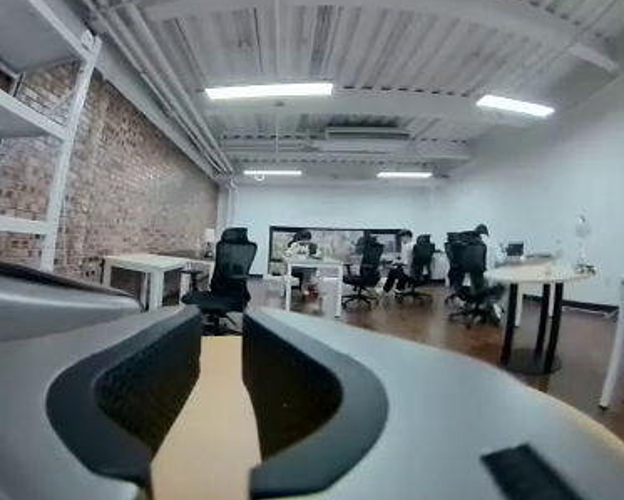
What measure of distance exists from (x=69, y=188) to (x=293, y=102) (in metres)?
2.521

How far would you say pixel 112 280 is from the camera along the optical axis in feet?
5.799

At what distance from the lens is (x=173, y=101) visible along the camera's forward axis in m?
1.932

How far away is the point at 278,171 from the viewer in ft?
13.576

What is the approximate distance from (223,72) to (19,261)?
100.81 inches

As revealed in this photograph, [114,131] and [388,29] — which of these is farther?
[388,29]

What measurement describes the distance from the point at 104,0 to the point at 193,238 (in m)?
3.551

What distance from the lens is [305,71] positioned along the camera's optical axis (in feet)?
7.507

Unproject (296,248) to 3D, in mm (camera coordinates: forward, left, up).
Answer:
(3676, 208, 20)

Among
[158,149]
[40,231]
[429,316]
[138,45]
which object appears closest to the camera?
[40,231]

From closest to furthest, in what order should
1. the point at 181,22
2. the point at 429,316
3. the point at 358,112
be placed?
the point at 181,22 < the point at 358,112 < the point at 429,316

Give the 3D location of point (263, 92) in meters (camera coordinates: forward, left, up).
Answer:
(1.806, 0.341, 1.295)

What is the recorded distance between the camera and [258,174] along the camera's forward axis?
4229mm

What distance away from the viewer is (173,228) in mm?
3032

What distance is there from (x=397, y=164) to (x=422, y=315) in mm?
2577

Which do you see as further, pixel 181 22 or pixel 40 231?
pixel 181 22

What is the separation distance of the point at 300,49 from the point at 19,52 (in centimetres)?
225.6

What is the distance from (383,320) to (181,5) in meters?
3.684

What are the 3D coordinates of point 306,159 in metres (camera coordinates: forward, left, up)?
(4.269, 0.037, 1.546)

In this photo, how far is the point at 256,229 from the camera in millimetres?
4453

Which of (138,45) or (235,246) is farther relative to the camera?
(235,246)

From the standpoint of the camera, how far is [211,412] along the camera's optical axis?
0.404 meters

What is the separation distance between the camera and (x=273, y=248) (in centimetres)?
450.5
